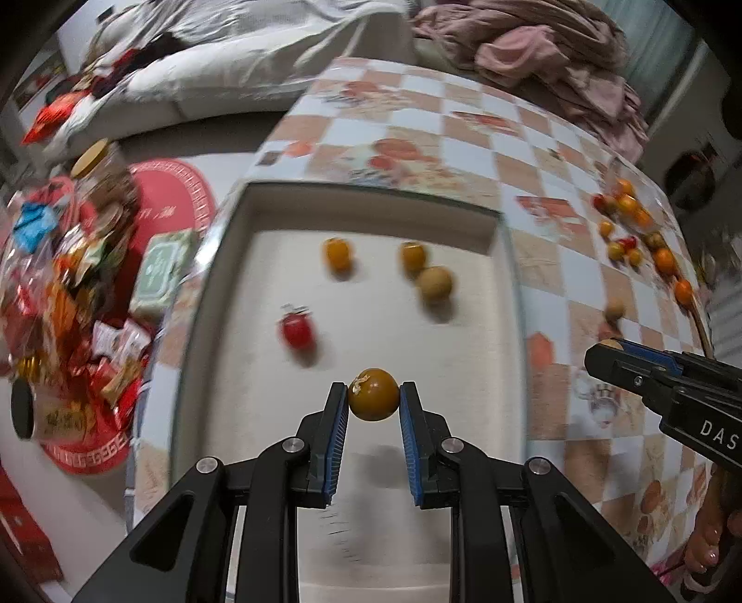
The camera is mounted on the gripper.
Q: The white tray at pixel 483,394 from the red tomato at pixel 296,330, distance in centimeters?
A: 13.1
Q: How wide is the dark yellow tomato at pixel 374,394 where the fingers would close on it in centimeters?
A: 2.1
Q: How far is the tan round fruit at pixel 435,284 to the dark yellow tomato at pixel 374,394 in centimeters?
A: 9.8
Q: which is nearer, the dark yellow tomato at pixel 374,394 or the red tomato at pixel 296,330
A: dark yellow tomato
